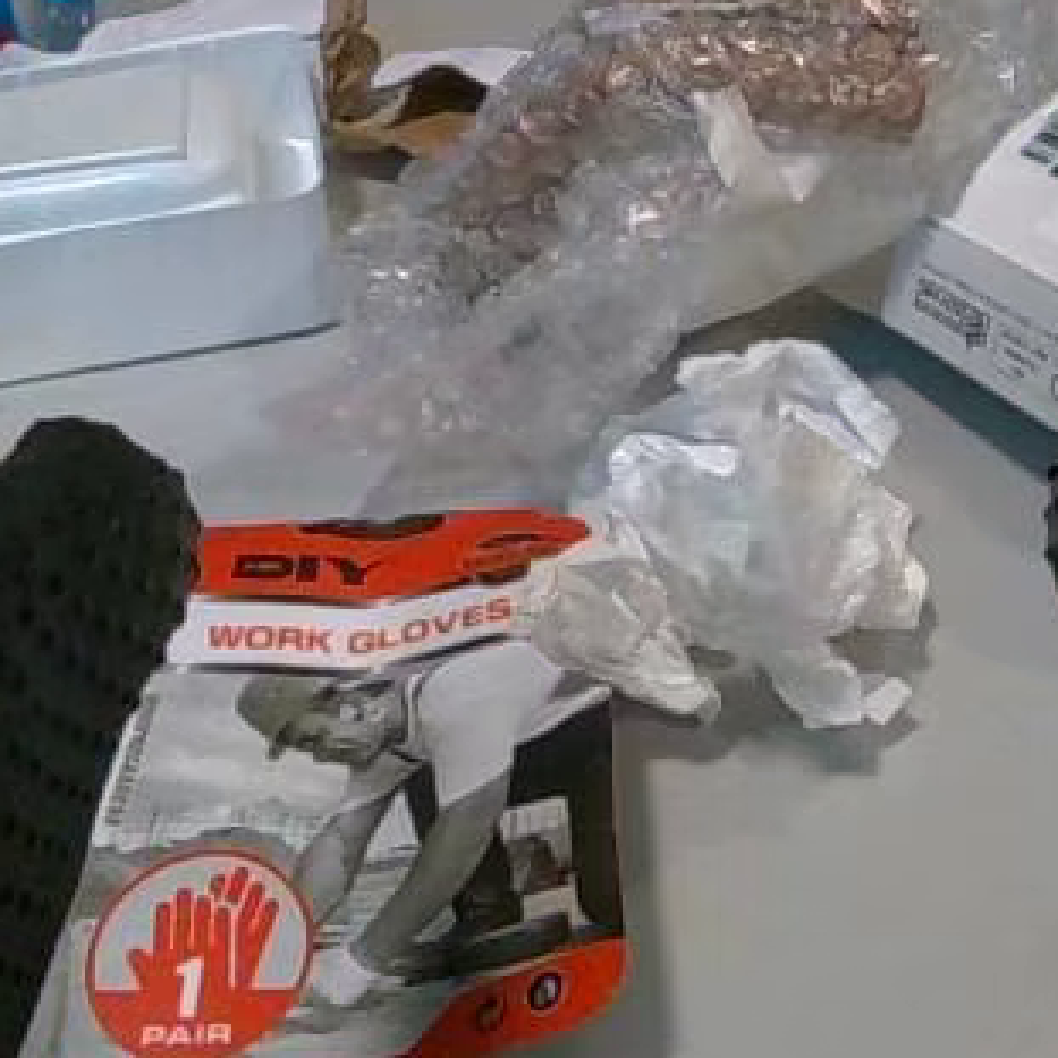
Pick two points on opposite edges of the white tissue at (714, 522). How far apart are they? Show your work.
Physical size ≈ 4.9 cm
Edges: (576, 506), (907, 546)
Size in the image = √((907 − 576)² + (546 − 506)²) = 333 px
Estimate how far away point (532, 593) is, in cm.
17.3
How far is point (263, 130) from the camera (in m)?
0.304
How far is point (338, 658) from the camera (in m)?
0.192
